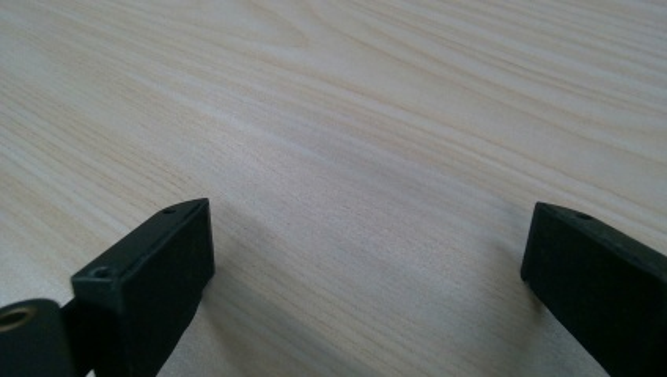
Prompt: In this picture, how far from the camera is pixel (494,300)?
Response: Approximately 95 mm

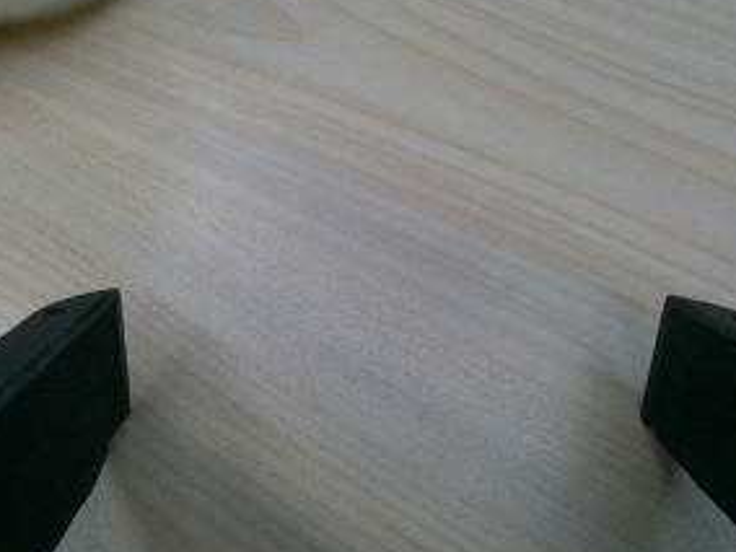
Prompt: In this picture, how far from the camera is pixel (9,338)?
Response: Approximately 62 mm

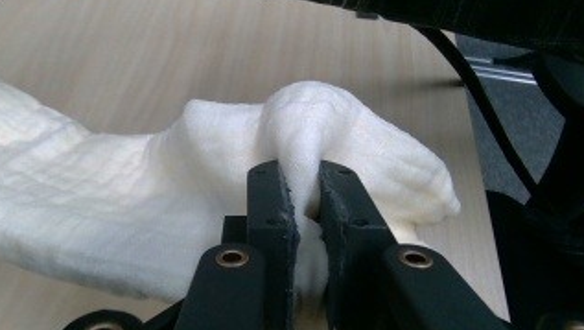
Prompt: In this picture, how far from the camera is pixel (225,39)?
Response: Approximately 367 mm

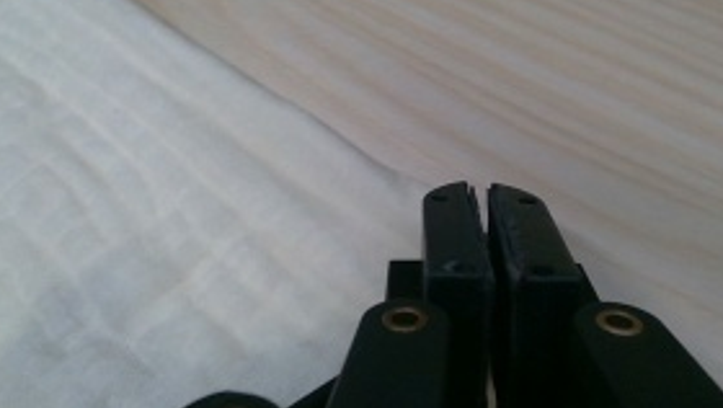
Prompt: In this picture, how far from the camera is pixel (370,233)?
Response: Approximately 122 mm

